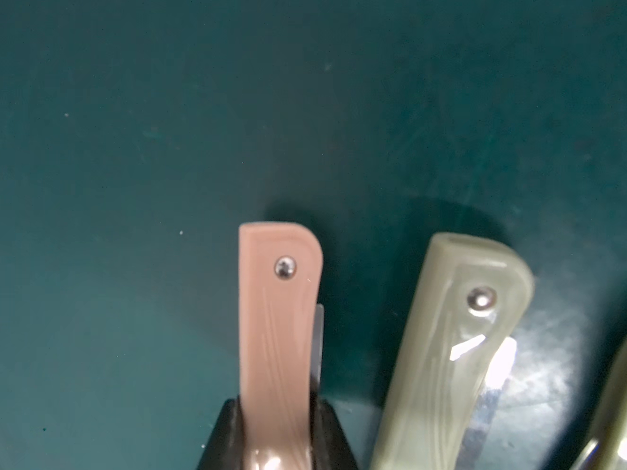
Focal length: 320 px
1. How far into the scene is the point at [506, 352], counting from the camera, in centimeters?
Roughly 8.2 centimeters
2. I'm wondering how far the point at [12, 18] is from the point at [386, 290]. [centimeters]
Roughly 13.5 centimeters
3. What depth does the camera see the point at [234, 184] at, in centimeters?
Roughly 8.8 centimeters
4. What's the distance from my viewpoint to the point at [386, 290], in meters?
Roughly 0.085 meters
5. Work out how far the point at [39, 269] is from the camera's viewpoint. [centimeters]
Roughly 12.0 centimeters
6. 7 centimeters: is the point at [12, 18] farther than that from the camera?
Yes
